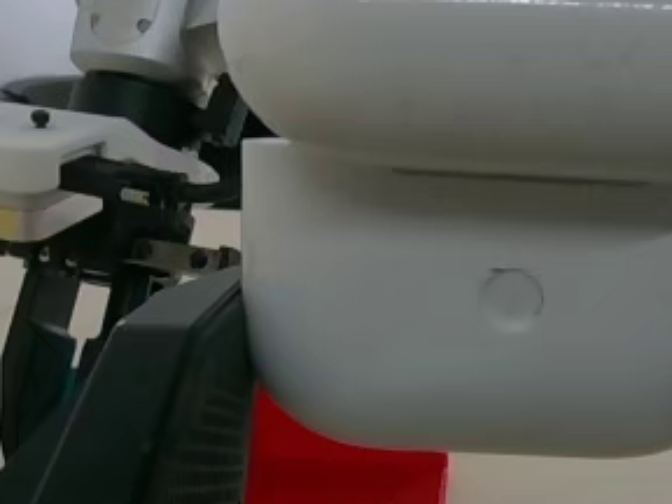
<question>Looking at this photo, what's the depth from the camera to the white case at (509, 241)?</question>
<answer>Roughly 3.2 inches.</answer>
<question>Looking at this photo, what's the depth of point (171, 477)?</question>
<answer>Roughly 2.7 inches.</answer>
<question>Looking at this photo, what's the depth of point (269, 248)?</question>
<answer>Roughly 3.4 inches.</answer>
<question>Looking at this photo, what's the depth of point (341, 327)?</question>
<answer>Roughly 3.4 inches.</answer>
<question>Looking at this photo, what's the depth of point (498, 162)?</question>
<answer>Roughly 3.0 inches.</answer>
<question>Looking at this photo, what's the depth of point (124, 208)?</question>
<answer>Roughly 10.7 inches.</answer>
